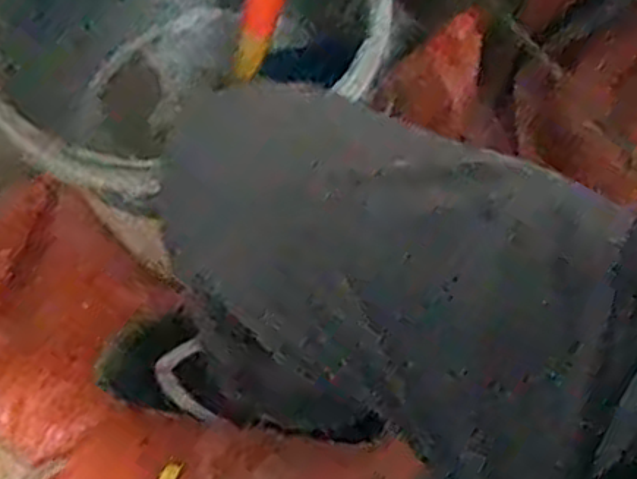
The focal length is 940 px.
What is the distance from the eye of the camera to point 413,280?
0.804 metres

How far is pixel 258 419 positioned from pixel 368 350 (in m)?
0.121

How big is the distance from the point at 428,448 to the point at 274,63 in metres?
0.421

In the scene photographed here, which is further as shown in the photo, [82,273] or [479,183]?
[82,273]

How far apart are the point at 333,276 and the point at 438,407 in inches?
5.81

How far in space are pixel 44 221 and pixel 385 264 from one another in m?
0.326

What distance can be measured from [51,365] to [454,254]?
1.251ft

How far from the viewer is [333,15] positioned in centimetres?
93.9

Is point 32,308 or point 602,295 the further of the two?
point 32,308

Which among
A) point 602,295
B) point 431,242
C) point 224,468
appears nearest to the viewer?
point 602,295

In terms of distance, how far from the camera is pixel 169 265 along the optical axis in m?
0.876

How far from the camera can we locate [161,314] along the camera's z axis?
88.6 cm

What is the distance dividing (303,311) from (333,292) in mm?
32

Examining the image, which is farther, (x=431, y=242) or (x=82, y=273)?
(x=82, y=273)

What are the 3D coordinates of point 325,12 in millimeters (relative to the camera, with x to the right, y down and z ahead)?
(9, -225, 940)

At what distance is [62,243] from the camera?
896 millimetres

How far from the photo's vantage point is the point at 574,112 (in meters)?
0.952

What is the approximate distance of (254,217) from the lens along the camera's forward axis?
2.756 ft

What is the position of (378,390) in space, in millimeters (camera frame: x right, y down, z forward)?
(54, 133, 833)

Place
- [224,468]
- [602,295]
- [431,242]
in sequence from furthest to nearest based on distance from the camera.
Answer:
[224,468] > [431,242] > [602,295]

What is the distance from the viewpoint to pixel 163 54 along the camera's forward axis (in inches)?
36.91

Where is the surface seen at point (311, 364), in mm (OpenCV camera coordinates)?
(-5, 111, 849)

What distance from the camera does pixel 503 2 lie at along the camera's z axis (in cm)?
87.1
